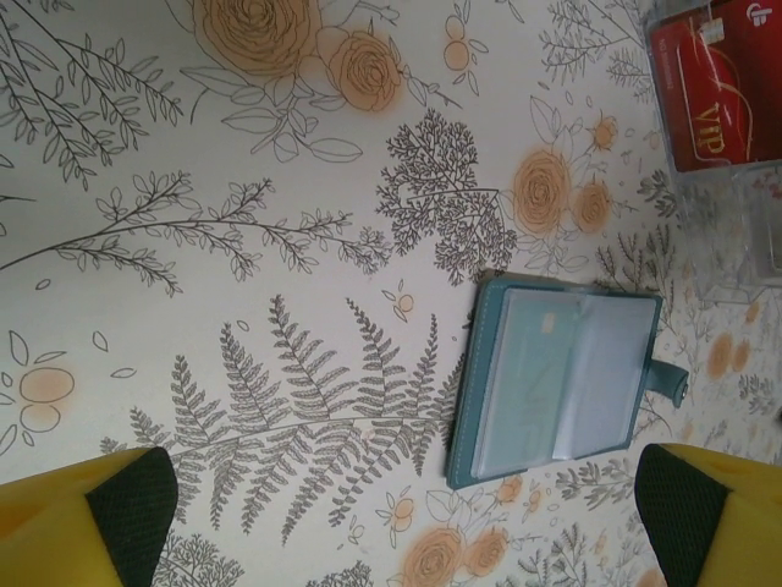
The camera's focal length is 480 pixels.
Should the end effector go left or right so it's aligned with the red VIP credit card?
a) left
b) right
b
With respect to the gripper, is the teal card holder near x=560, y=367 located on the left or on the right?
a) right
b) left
a
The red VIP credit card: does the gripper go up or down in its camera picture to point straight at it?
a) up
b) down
a
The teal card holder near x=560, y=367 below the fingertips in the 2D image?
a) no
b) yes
a
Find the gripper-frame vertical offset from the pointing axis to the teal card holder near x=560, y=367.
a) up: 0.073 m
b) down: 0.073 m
b
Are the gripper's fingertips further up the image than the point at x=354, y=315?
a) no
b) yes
a
